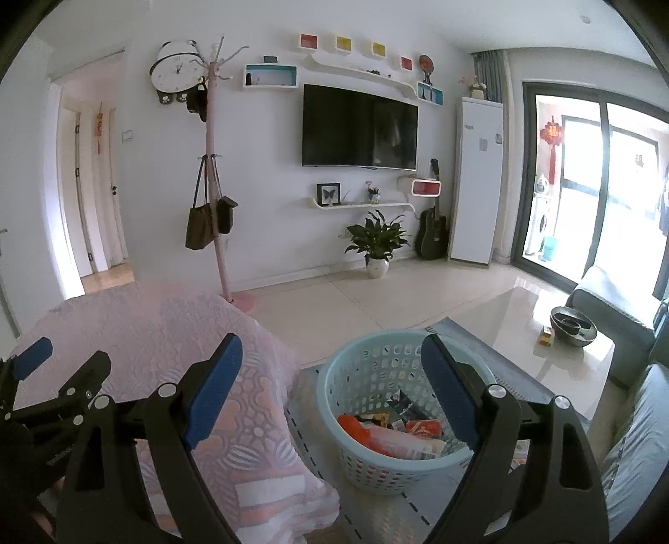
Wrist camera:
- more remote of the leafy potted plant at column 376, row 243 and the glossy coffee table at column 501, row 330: the leafy potted plant
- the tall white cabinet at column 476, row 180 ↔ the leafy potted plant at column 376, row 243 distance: 4 feet
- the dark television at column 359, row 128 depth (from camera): 6 feet
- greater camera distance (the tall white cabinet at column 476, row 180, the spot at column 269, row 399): the tall white cabinet at column 476, row 180
